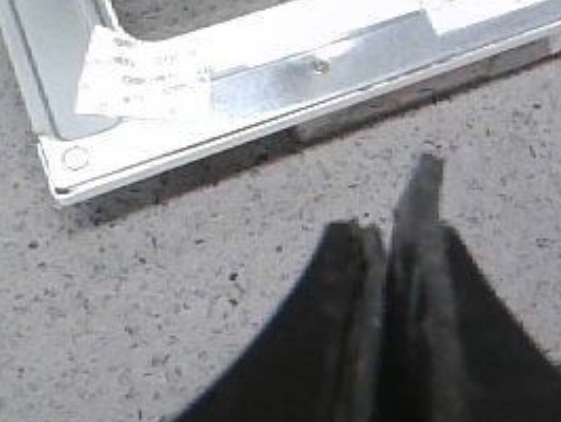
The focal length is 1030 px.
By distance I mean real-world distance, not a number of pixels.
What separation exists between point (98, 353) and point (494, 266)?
0.391 ft

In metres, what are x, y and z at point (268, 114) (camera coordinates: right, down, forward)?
(-0.004, -0.028, 0.307)

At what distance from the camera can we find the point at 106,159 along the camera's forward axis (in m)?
0.300

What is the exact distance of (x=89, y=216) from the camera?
0.331 m

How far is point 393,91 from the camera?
342mm

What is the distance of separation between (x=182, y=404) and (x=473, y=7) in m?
0.147

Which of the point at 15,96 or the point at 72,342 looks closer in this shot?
the point at 72,342

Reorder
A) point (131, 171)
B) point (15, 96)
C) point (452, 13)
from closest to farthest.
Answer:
point (131, 171), point (452, 13), point (15, 96)

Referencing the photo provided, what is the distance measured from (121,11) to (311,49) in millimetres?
86

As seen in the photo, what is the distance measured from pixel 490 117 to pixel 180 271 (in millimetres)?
113

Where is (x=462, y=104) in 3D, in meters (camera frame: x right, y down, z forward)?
(0.062, -0.036, 0.347)

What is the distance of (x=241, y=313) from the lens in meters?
0.315

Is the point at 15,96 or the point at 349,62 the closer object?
the point at 349,62

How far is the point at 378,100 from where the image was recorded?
34.1 cm

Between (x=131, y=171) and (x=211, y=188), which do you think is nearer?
(x=131, y=171)

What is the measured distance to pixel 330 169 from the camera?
0.337 meters

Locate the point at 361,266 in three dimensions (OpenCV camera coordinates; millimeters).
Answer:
(9, 6, 110)

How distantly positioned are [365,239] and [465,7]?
0.220m

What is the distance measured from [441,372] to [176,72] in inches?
9.22

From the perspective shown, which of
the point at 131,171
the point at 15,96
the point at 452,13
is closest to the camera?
the point at 131,171

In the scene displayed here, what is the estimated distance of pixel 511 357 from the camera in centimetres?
8.9

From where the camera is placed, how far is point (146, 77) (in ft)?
1.017

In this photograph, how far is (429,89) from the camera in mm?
347
